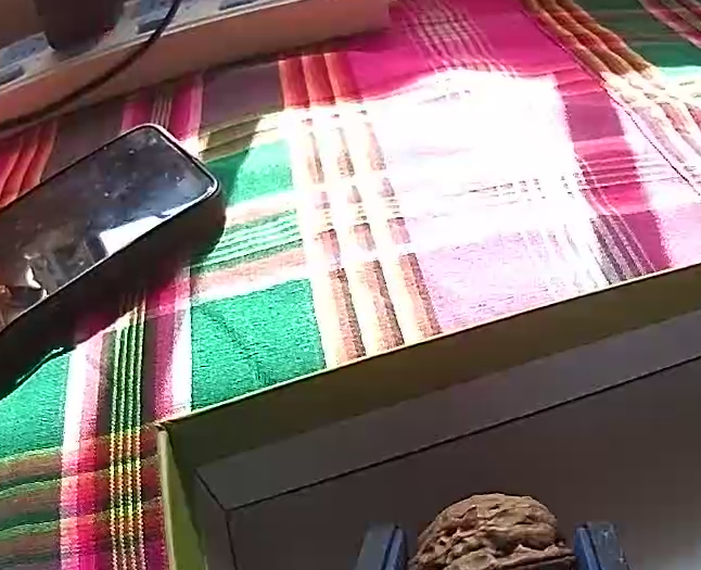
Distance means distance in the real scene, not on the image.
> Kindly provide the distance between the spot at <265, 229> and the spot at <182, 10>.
Roughly 166 mm.
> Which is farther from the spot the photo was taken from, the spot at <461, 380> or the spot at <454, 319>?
the spot at <454, 319>
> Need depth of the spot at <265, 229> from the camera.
About 208 mm.
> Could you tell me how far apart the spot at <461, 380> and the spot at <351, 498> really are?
It's about 35 mm.
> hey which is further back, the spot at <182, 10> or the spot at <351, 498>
The spot at <182, 10>.
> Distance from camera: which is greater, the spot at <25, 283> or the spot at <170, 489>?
The spot at <25, 283> lies farther out.
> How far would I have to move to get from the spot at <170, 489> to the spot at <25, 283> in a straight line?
approx 118 mm
